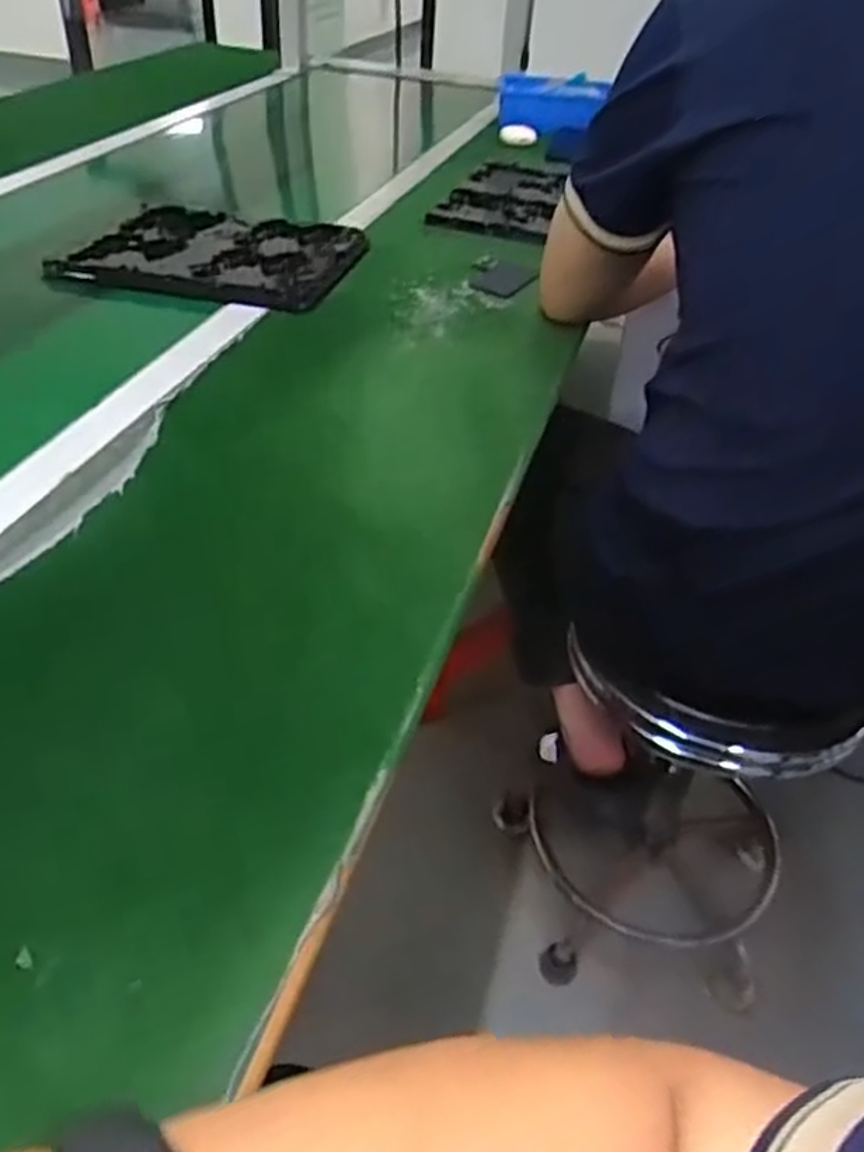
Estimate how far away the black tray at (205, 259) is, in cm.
90.5
